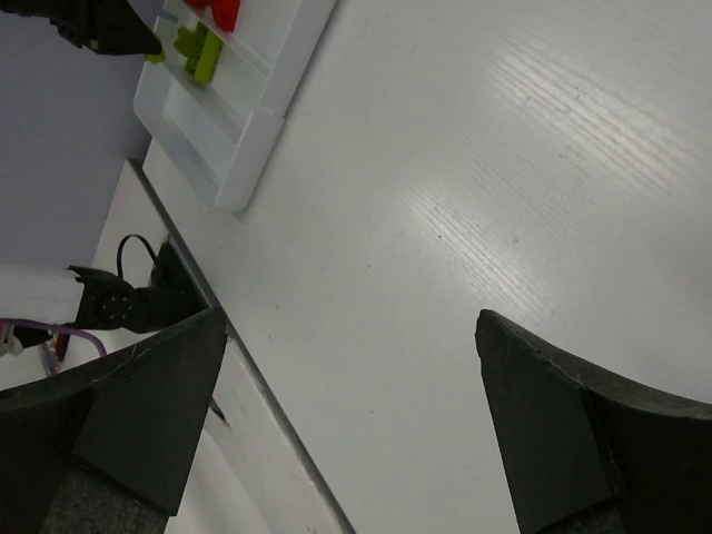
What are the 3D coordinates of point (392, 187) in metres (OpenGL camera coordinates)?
(0.024, 0.069, -0.390)

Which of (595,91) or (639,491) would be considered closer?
(639,491)

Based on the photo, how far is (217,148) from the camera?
0.561 meters

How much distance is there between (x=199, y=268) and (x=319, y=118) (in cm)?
29.1

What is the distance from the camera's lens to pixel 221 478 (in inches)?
23.55

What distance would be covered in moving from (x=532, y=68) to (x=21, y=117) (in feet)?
2.204

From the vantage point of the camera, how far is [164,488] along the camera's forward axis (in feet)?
0.348

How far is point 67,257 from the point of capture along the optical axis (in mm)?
804

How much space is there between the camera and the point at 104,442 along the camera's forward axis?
3.24 inches

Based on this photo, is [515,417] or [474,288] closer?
[515,417]

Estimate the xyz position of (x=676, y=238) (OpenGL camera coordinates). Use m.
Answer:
(0.186, 0.015, -0.257)

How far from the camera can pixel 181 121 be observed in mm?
615

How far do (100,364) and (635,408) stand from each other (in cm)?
10.4

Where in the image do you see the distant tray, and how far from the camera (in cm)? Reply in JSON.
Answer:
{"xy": [239, 111], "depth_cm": 52.5}

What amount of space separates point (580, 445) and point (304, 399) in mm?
427

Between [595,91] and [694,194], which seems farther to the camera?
[595,91]

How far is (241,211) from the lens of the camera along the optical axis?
1.759 ft

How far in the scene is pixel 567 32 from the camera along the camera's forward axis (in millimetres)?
292
